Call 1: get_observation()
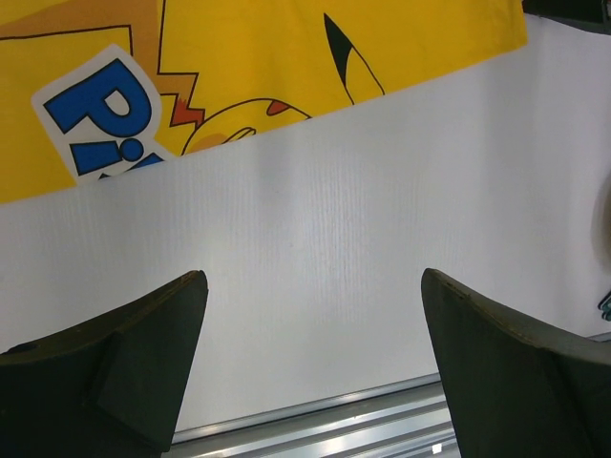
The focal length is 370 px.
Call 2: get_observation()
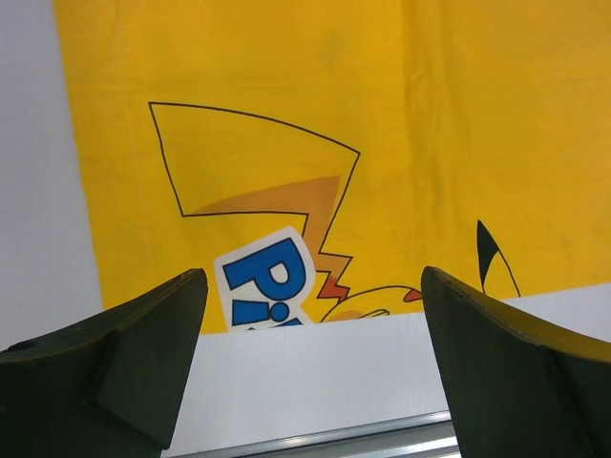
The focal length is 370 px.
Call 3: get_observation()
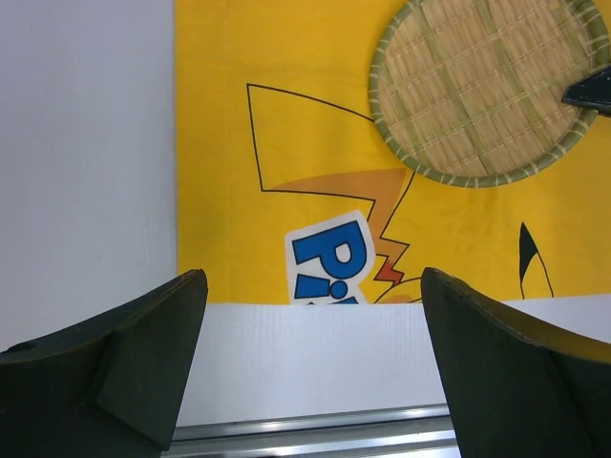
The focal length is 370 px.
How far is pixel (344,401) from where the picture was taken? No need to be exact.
That's 364 mm.
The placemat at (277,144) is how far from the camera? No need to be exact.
326 mm or so.
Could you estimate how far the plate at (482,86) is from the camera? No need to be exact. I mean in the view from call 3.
Depth: 341 mm.
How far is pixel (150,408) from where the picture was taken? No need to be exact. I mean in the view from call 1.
Roughly 99 mm from the viewpoint.
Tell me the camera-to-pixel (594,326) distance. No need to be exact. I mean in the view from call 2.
That's 368 mm.
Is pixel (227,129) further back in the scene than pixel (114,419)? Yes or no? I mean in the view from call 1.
yes
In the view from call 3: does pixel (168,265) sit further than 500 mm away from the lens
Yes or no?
no
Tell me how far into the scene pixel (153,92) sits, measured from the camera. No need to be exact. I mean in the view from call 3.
It's roughly 308 mm from the lens.
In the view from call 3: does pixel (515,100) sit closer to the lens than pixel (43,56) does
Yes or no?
no
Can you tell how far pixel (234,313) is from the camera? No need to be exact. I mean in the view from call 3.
It's about 338 mm away.
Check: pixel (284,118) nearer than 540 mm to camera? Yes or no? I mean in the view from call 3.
yes
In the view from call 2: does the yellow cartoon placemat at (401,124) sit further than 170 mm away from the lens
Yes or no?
yes
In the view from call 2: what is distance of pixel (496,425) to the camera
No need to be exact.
Roughly 88 mm from the viewpoint.
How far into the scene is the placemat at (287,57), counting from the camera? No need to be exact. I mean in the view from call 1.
312 mm, roughly.
